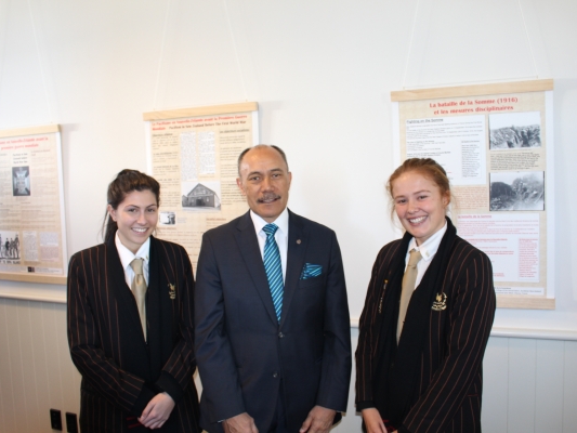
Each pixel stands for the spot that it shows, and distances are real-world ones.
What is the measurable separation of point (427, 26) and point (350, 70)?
1.33 feet

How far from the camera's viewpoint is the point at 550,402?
1.92 meters

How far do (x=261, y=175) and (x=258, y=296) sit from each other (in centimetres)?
46

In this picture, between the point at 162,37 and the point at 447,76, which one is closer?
the point at 447,76

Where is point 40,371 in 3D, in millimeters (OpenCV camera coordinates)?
(-1680, 1054, 2886)

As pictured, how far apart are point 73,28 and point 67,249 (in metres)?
1.40

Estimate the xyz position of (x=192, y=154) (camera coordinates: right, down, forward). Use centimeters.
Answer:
(-55, -35, 240)

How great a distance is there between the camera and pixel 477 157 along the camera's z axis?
1938 millimetres

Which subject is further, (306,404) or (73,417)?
(73,417)

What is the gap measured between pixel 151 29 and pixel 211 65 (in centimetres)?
47

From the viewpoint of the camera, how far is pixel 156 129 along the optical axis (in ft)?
8.08

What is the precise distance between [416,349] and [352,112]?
1227 mm

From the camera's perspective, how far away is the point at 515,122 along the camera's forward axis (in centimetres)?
188

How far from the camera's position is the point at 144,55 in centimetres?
251

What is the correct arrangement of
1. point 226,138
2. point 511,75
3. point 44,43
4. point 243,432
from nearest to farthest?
point 243,432
point 511,75
point 226,138
point 44,43

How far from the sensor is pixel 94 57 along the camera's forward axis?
8.64 ft

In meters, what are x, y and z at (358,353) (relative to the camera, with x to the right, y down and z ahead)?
(0.27, 0.52, 1.59)

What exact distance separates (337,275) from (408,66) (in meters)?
1.09

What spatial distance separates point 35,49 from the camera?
277cm

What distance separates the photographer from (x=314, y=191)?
2.21 metres

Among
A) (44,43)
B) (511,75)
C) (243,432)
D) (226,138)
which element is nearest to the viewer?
(243,432)

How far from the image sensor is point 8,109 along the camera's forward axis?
2872 millimetres
